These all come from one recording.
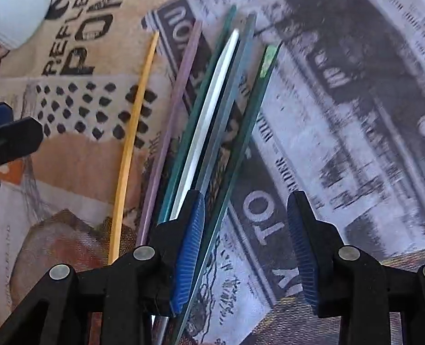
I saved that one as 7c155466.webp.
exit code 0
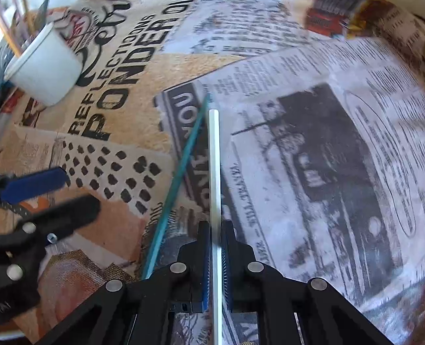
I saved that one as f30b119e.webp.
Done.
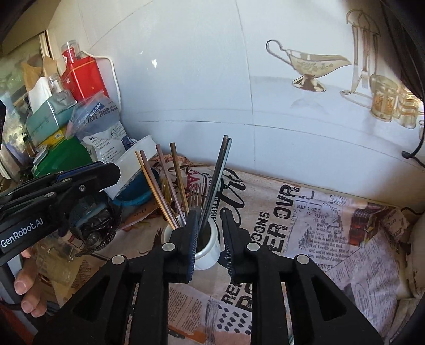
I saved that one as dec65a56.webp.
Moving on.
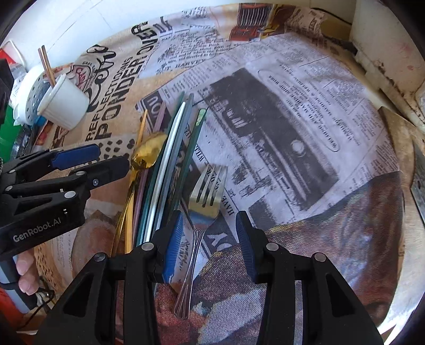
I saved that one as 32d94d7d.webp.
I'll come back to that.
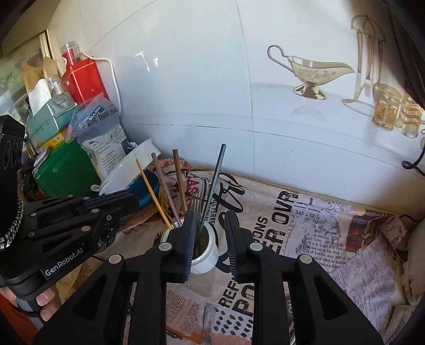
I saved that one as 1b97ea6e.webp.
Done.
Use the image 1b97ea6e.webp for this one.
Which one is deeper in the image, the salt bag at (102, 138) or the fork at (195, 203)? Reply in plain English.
the fork
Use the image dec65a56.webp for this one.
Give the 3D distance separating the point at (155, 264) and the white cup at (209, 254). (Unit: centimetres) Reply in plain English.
approx 20.2 cm
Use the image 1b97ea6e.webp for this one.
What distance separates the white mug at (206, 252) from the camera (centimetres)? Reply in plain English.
Looks like 22.8 cm.
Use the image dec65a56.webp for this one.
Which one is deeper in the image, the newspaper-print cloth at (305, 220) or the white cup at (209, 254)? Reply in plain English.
That's the newspaper-print cloth.
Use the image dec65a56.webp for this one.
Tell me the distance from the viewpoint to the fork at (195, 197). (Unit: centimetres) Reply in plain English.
41.5 cm or so.
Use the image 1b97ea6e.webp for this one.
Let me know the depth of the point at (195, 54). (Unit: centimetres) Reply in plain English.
Its depth is about 22.5 cm.
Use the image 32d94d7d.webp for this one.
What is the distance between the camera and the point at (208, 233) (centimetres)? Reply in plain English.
Estimated at 13.3 cm.
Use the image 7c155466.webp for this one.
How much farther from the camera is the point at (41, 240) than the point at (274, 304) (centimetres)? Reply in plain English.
Approximately 4.9 cm.
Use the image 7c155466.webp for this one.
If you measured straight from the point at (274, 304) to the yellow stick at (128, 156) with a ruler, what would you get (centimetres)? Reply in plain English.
About 11.7 cm apart.
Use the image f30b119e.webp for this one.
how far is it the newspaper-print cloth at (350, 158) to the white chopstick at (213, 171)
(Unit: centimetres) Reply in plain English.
Roughly 10.0 cm in a straight line.
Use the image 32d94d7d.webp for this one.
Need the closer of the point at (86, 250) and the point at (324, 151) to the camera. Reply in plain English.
The point at (324, 151) is closer.
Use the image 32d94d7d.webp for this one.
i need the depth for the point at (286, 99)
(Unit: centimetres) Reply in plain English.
Depth: 14.9 cm.
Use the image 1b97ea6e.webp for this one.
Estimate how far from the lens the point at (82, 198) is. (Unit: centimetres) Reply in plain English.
12.5 cm, roughly.
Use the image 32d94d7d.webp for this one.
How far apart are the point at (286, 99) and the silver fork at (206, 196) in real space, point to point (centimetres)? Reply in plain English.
Around 13.3 cm.
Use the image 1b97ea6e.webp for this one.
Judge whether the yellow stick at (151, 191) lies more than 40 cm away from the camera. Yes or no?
No
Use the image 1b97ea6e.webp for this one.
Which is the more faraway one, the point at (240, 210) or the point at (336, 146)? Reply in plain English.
That would be the point at (240, 210).
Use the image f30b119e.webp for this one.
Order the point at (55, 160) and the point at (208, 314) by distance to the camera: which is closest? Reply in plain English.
The point at (208, 314) is in front.
